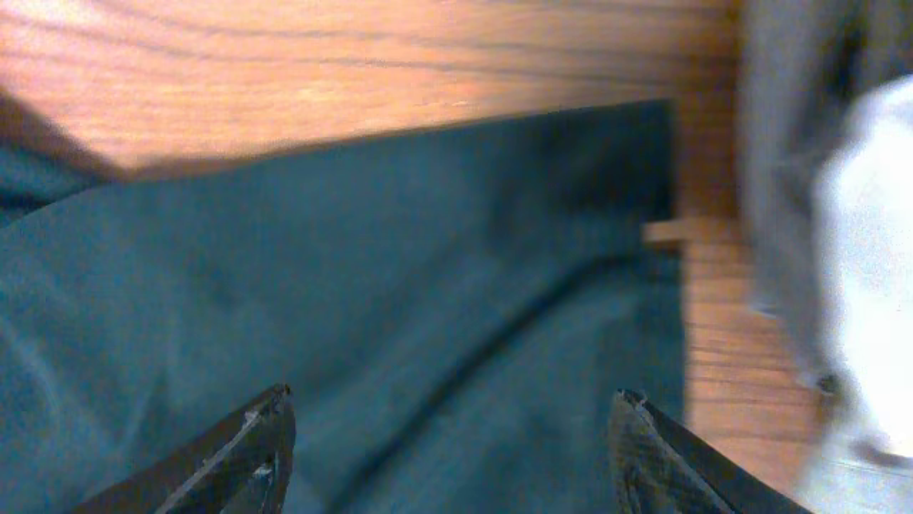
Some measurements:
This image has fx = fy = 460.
Should the end effector go left or right so it's aligned with the grey garment at column 825, row 44? Use a full sentence.
To grasp the grey garment at column 825, row 44, the jaws have to slide right.
Tell me whether the jaws would still fall short of the grey garment at column 825, row 44 once pushed 9 centimeters along their axis.
No
From the camera's perspective on the wrist, up or down to point at the grey garment at column 825, row 44? Use a full sentence.
Going by the hand-eye camera, the hand must shift toward the grey garment at column 825, row 44 up.
